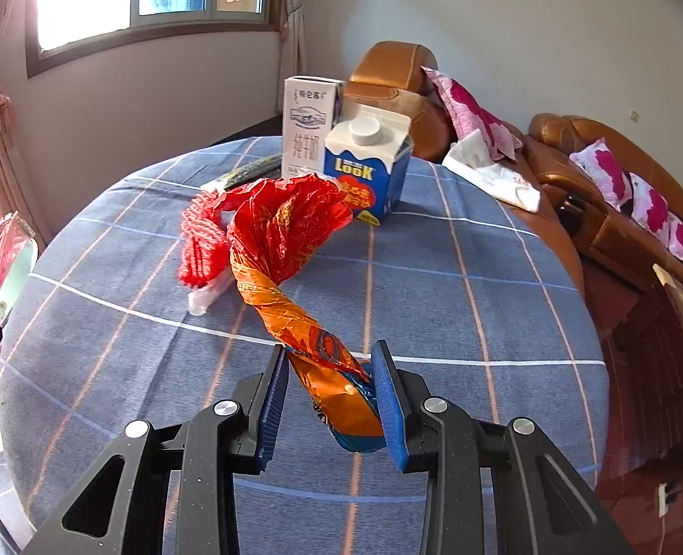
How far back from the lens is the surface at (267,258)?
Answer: About 0.126 m.
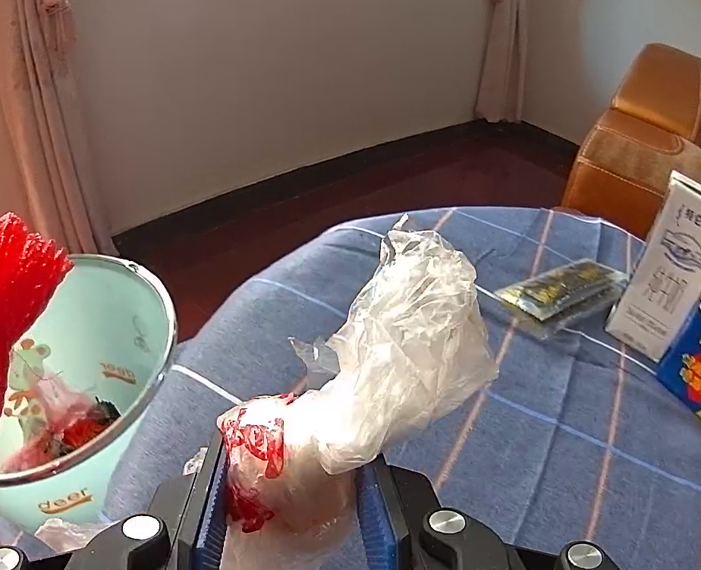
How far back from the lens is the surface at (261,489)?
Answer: About 0.099 m.
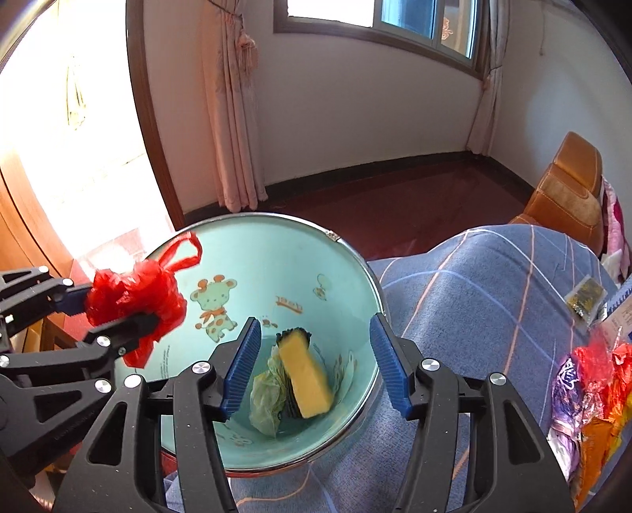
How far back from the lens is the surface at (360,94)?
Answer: About 1.029 m.
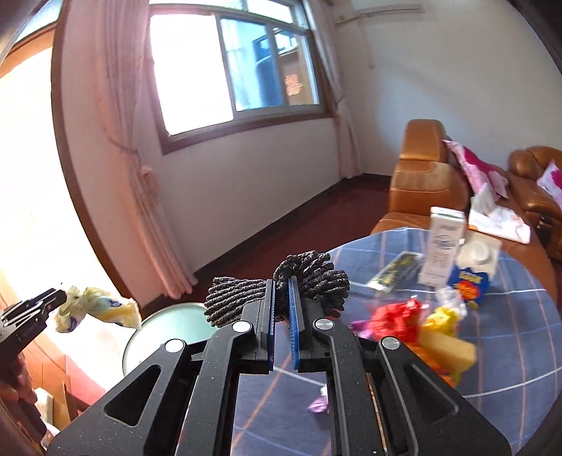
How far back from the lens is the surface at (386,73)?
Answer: About 1.695 m.
